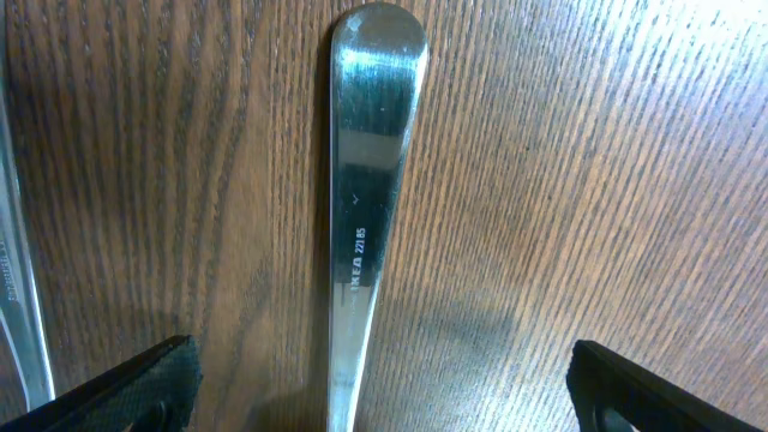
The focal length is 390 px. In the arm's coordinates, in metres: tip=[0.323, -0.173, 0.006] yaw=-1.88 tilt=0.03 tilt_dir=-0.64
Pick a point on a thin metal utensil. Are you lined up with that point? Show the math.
Thin metal utensil: at (379, 37)
Spot straight below the gripper: (379, 318)
Gap right in the picture: about -0.001 m
Gap up in the picture: about 0.071 m
Picture right, in the arm's axes = (cos(yaw), sin(yaw)) = (cos(-1.88), sin(-1.88)) = (-0.304, -0.953)
Picture up, in the arm's axes = (-sin(yaw), cos(yaw)) = (0.953, -0.304)
Move = gap right * picture right + gap up * picture up = -0.001 * (-0.304, -0.953) + 0.071 * (0.953, -0.304) = (0.068, -0.021) m
Goal = tip + move = (0.323, -0.173) + (0.068, -0.021) = (0.391, -0.194) m
Length of the move = sqrt(0.068^2 + (-0.021)^2) = 0.071 m
Lined up (within 0.02 m)? 0.071 >= 0.02, so no
